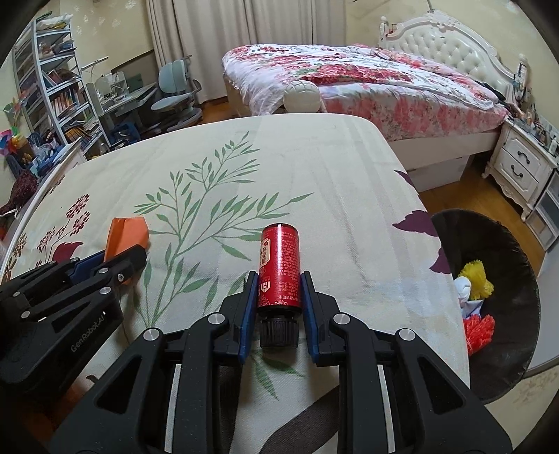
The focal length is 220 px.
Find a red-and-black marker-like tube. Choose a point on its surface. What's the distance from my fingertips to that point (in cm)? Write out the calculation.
Where the fingertips would meet: at (282, 284), depth: about 12.9 cm
Red-and-black marker-like tube: at (278, 306), depth: about 9.6 cm
Forward = object depth - fingertip depth = 9.6 - 12.9 = -3.3 cm
Right of the fingertips: about -0.2 cm
Down from the fingertips: about 0.1 cm
Straight-line distance = sqrt(forward^2 + right^2 + down^2) = sqrt((-3.3)^2 + (-0.2)^2 + 0.1^2) = 3.3 cm
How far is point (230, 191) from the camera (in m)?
0.188
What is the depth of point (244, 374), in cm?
9.3
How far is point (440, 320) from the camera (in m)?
0.101
